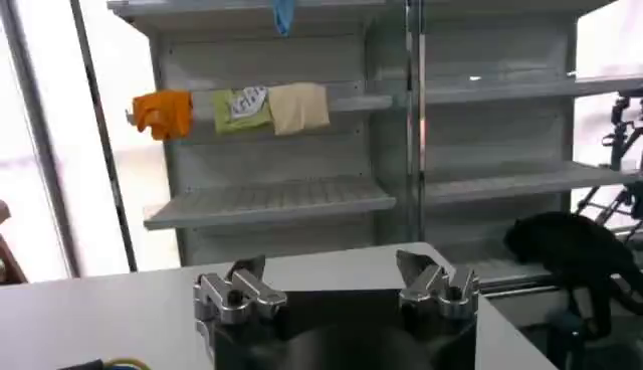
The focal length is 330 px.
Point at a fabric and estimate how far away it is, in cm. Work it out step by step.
Position in the image: (297, 100)
Edges: (272, 112), (327, 103)
Apparent span = √((327 − 272)² + (112 − 103)²) = 56 px
Actual span ≈ 18.9 cm
Depth = focal length × actual span ÷ apparent span = 330 × 18.9 ÷ 56 = 111.4 cm
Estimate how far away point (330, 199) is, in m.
1.27
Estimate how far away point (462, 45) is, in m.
1.51
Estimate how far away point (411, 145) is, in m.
1.08
